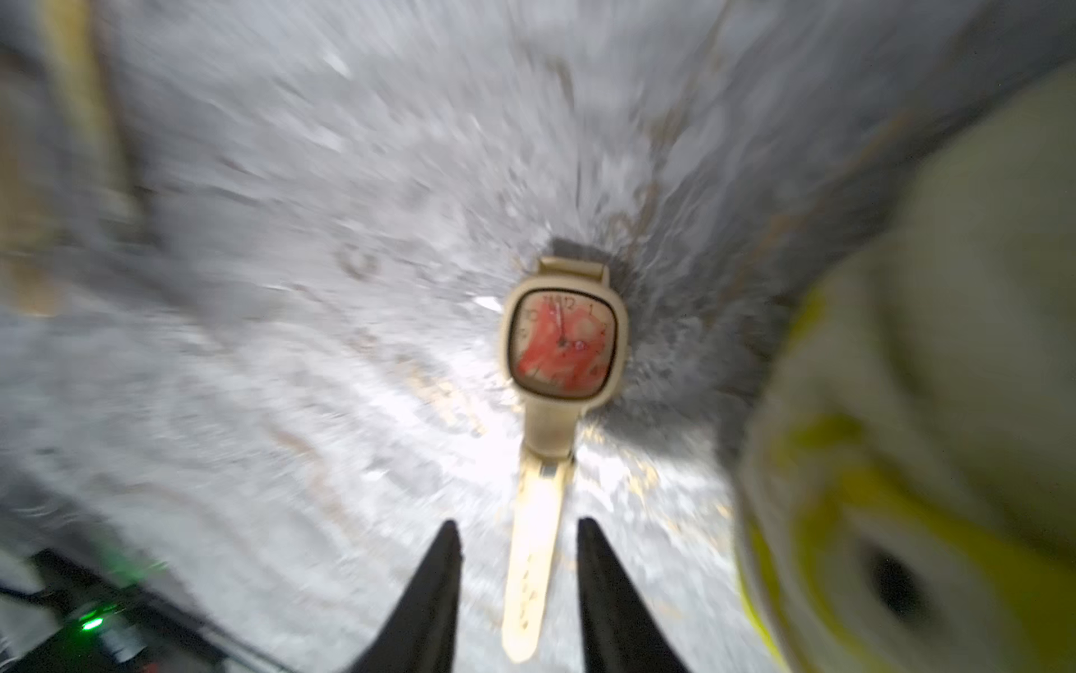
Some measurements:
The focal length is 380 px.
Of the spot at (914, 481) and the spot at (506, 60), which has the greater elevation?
The spot at (914, 481)
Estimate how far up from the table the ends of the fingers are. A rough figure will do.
3 centimeters
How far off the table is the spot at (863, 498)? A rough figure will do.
4 centimeters
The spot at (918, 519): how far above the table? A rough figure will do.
5 centimeters
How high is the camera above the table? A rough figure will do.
10 centimeters
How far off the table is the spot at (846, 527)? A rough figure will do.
4 centimeters
